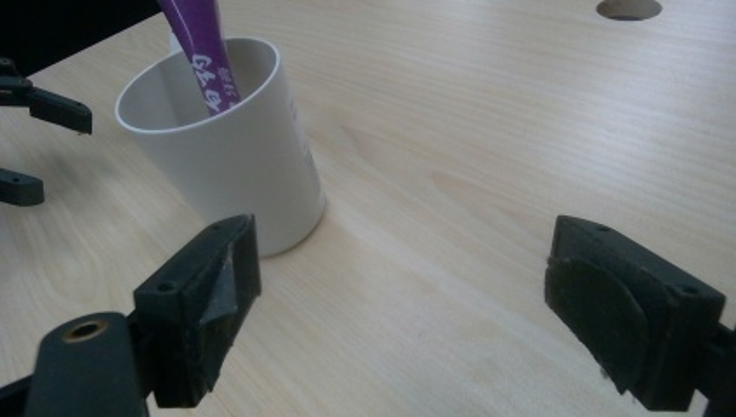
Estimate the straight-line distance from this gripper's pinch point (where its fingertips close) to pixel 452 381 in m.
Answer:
0.088

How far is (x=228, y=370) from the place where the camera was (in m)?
0.182

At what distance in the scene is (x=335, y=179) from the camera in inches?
10.01

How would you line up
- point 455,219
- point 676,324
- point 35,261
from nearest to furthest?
point 676,324 < point 455,219 < point 35,261

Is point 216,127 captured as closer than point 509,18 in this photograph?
Yes

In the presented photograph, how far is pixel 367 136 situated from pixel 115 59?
37.5cm

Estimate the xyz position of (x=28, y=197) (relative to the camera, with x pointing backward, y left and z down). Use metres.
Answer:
(-0.233, 0.211, -0.007)

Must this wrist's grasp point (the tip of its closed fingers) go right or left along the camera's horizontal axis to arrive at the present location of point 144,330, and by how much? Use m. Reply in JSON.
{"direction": "left", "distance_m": 0.048}

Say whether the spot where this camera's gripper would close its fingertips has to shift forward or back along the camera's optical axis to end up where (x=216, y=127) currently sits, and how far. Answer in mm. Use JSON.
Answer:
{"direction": "forward", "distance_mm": 38}

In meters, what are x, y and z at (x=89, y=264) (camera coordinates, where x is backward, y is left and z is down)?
(-0.243, 0.180, 0.037)

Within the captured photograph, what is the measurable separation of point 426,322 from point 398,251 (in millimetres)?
44

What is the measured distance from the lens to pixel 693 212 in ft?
0.631

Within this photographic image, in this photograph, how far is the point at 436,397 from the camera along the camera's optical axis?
15.8 centimetres

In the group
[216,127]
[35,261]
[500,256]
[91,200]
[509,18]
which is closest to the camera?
[216,127]

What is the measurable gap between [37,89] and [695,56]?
48.0 cm

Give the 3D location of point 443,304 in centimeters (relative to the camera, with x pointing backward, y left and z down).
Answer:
(-18.4, -3.7, 4.7)

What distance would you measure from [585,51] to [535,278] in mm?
220

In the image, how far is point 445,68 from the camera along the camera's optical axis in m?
0.319

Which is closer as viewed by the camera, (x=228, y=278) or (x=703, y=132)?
(x=228, y=278)

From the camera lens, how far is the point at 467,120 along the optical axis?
271 mm

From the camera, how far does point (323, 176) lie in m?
0.259

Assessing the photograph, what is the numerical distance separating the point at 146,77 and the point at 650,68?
1.083 feet

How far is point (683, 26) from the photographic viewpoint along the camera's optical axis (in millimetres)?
301

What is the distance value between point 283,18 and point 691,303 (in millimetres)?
480

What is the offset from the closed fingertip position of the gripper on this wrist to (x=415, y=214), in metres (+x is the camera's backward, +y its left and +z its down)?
(-0.111, -0.020, -0.003)

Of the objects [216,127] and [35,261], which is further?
[35,261]

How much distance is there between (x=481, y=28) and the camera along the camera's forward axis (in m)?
0.354
